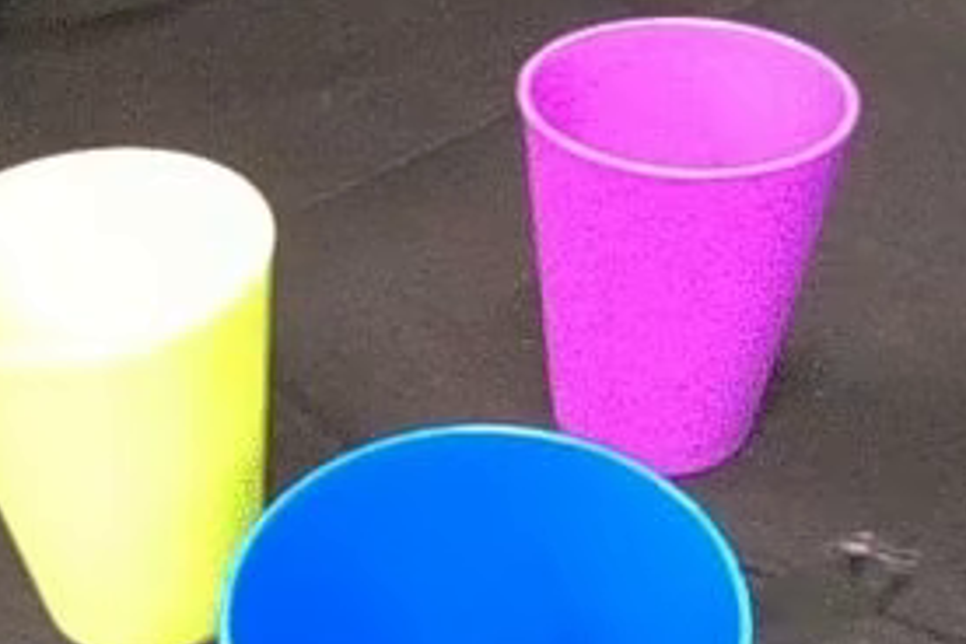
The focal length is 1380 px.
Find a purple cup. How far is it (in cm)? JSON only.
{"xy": [687, 141], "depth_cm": 30.1}
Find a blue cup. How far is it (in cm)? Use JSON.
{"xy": [484, 635], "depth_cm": 20.8}
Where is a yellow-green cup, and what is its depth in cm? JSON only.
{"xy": [82, 299], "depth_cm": 26.1}
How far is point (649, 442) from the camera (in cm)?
29.1
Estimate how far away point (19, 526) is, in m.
0.25
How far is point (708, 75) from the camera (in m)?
0.29
